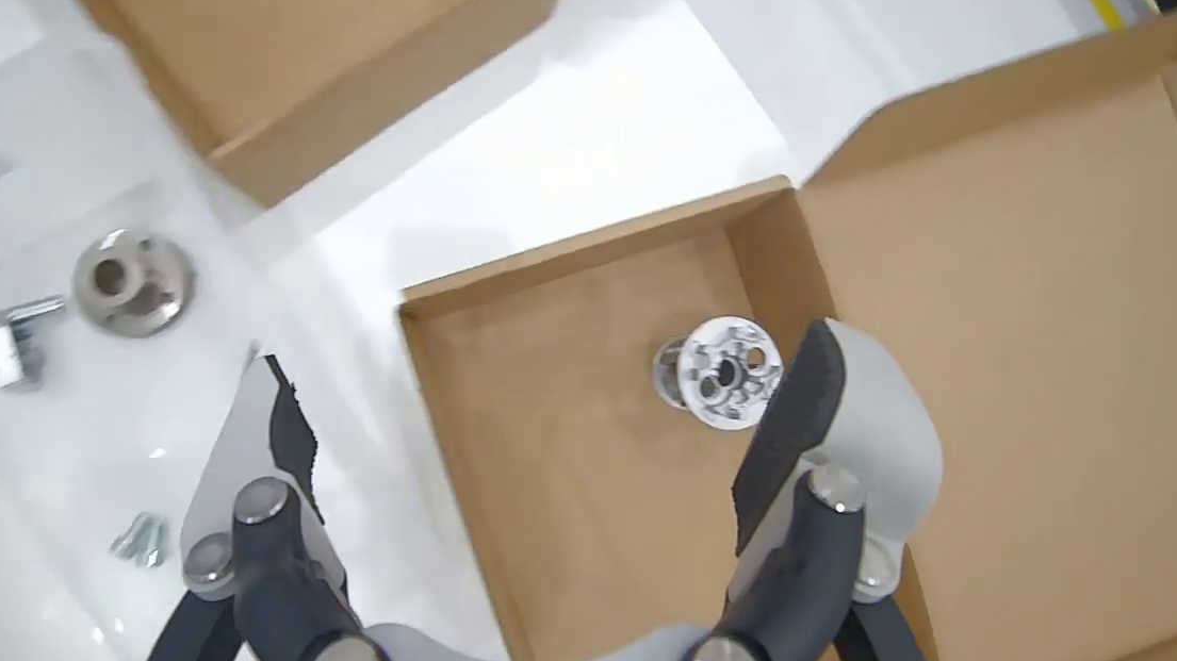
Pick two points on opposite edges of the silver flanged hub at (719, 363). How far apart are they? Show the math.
Real size ≈ 5.7 cm
Edge pixels: (692, 414), (745, 318)
Apparent size = √((745 - 692)² + (414 - 318)²) = 110 px
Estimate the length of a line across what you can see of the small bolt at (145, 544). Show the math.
Real size ≈ 2.7 cm
Edge pixels: (130, 561), (166, 521)
Apparent size = √((166 - 130)² + (561 - 521)²) = 54 px
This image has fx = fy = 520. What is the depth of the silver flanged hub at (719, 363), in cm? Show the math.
Depth = focal length × real size / apparent size = 520 × 5.7 / 110 = 26.9 cm
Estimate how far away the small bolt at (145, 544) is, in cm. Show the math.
Depth = focal length × real size / apparent size = 520 × 2.7 / 54 = 26.0 cm
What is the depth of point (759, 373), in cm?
26.7
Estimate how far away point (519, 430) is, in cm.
30.0
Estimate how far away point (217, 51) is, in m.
0.282
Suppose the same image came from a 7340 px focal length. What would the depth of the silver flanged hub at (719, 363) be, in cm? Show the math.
Depth = focal length × real size / apparent size = 7340 × 5.7 / 110 = 380.3 cm
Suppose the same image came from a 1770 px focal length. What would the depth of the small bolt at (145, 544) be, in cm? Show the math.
Depth = focal length × real size / apparent size = 1770 × 2.7 / 54 = 88.5 cm
